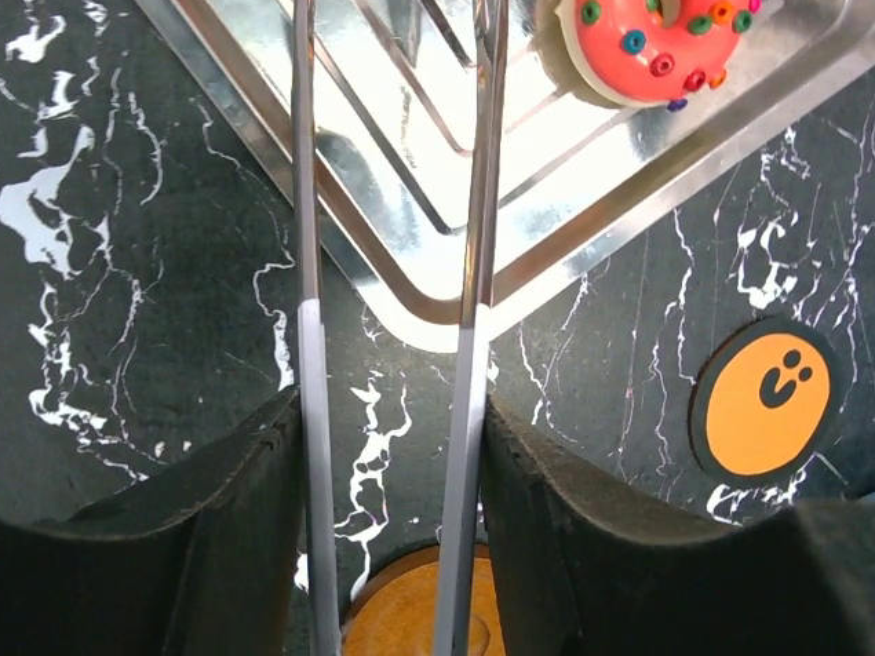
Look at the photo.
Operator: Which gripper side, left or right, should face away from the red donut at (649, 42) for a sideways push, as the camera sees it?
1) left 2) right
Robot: 1
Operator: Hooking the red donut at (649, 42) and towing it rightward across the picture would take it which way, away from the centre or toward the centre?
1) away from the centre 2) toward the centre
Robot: 1
